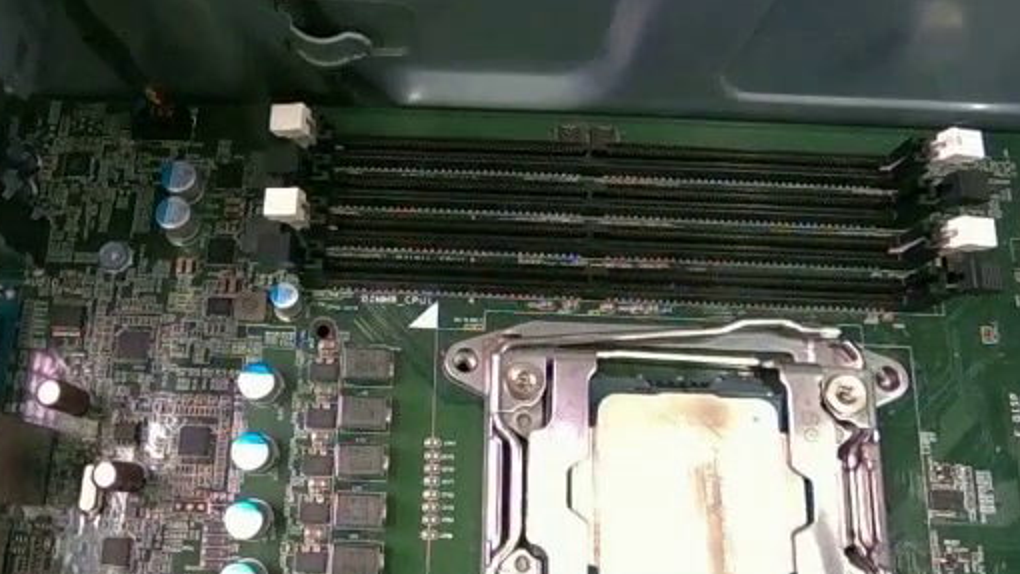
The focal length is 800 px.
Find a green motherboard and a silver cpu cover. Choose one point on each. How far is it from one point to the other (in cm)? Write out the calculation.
Green motherboard: at (159, 335), depth: about 17.9 cm
Silver cpu cover: at (687, 491), depth: about 16.2 cm
Gap in the image plane: about 11.8 cm
Depth gap = 17.9 - 16.2 = 1.7 cm
Distance = sqrt(gap in the image plane^2 + depth gap^2) = sqrt(11.8^2 + 1.7^2) = 11.9 cm
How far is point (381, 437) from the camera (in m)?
0.173
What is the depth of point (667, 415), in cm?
16.6
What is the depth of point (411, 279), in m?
0.180
